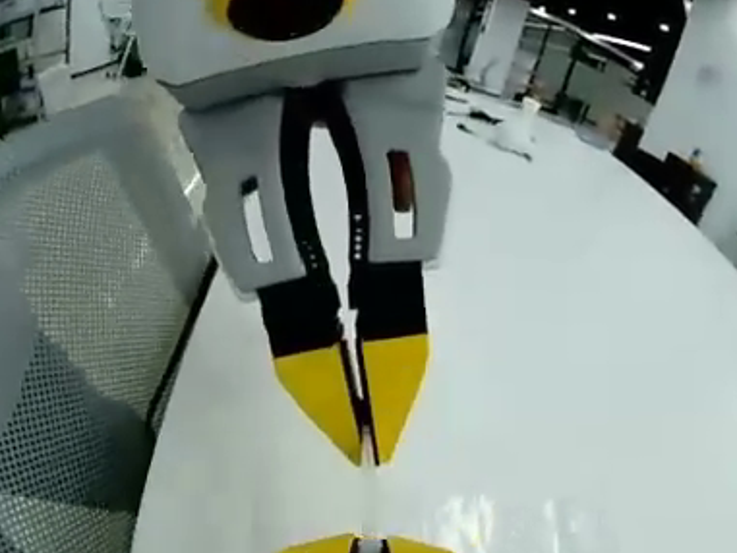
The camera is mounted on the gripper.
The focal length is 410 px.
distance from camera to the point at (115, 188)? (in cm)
That's 24.6 centimetres.
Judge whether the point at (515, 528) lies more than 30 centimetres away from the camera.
nope
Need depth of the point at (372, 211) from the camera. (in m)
Approximately 0.124 metres.
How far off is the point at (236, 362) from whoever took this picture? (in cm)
Approximately 24.7 centimetres.
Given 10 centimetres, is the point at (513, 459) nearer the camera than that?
nope
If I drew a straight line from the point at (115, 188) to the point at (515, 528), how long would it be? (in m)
About 0.343 metres, straight-line.
